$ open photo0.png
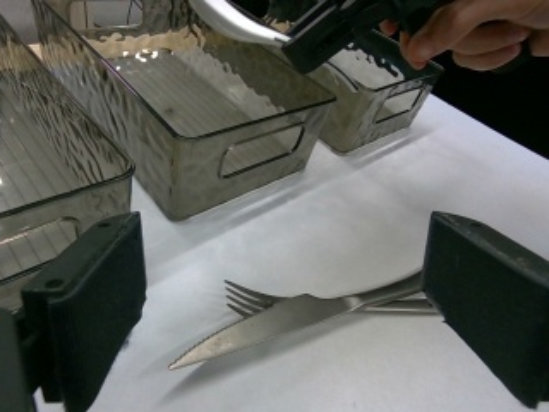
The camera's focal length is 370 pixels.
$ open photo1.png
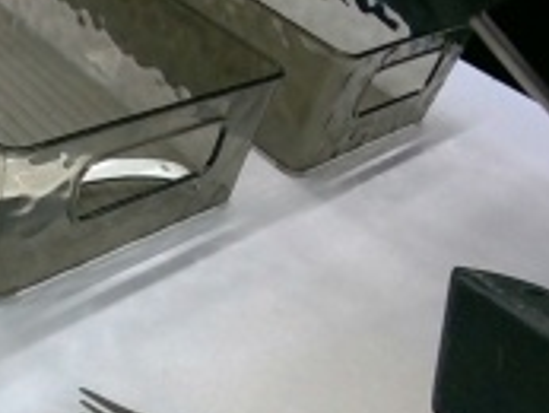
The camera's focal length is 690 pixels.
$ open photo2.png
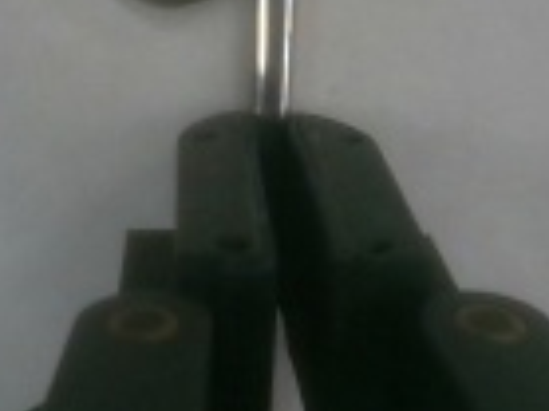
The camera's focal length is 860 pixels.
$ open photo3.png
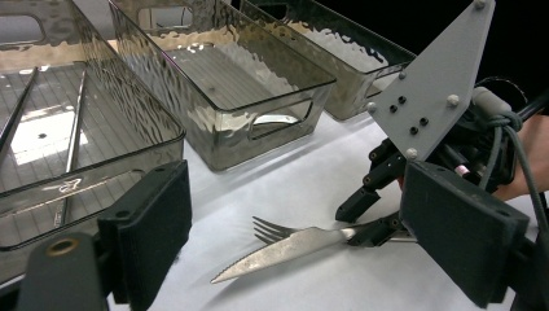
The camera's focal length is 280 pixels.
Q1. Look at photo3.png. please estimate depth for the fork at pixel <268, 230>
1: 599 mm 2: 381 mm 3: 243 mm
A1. 3

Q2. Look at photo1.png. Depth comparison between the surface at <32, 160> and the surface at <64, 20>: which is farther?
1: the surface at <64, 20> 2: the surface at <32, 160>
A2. 1

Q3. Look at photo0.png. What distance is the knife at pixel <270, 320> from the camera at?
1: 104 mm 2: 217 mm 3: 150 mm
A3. 2

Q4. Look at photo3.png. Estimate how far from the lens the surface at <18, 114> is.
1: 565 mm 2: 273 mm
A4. 2

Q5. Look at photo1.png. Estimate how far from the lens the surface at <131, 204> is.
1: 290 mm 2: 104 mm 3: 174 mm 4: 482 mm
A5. 1

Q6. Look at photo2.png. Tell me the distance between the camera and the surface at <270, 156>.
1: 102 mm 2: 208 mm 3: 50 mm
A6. 1

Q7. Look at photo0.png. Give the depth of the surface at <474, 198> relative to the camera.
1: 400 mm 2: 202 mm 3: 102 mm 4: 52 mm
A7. 1

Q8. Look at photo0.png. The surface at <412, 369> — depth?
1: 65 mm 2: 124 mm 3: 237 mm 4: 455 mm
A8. 3

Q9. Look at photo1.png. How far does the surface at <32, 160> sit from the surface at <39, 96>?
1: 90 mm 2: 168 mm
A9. 2

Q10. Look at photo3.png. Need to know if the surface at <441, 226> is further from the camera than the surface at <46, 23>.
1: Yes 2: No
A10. 2

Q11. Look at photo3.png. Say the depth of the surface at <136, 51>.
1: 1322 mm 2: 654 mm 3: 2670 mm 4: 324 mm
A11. 4

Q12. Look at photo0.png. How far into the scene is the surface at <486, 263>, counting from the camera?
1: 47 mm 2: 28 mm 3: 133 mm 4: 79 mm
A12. 4

